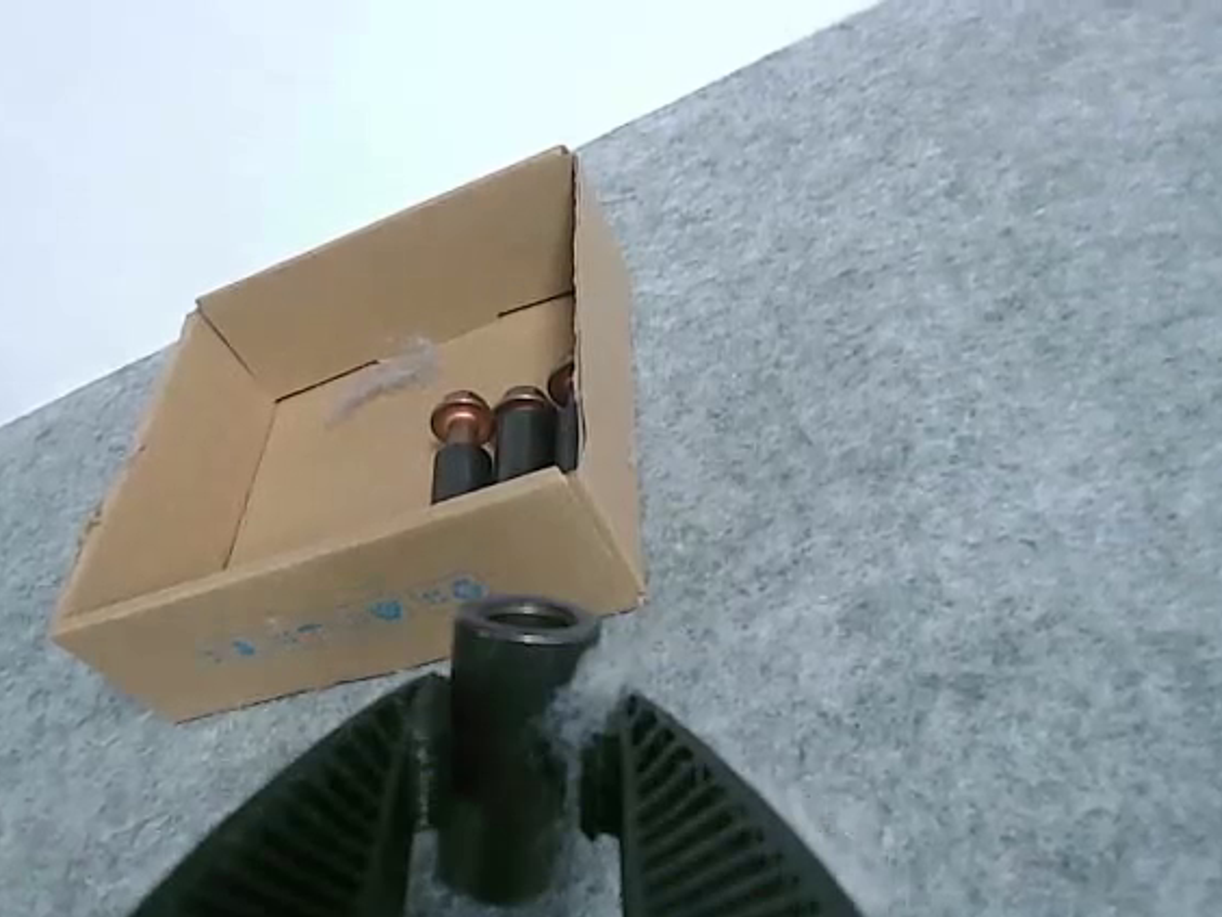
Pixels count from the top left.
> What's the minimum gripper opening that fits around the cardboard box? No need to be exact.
0.16m
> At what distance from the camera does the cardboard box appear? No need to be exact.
0.33m
